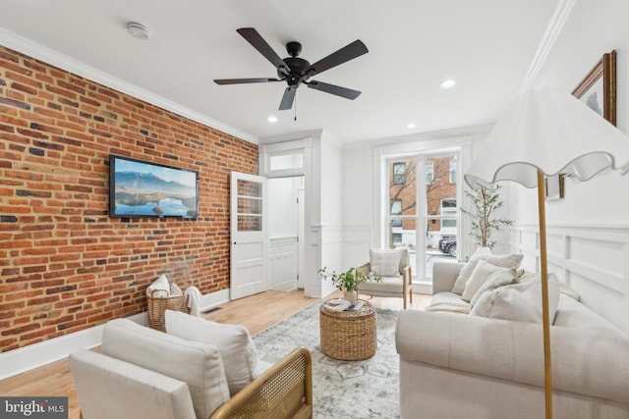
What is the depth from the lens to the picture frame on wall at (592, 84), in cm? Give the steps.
Edges: (615, 49), (615, 125)
True span across the line of sight ≈ 38.8 cm
Apparent span = 125 - 49 = 76 px
Focal length ≈ 300 px
Depth = focal length * true span / apparent span = 300 * 38.8 / 76 = 153.2 cm
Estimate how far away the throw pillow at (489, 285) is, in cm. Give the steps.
Edges: (469, 302), (517, 274)
True span across the line of sight ≈ 34.9 cm
Apparent span = sqrt((517 - 469)^2 + (302 - 274)^2) = 56 px
Depth = focal length * true span / apparent span = 300 * 34.9 / 56 = 187.0 cm
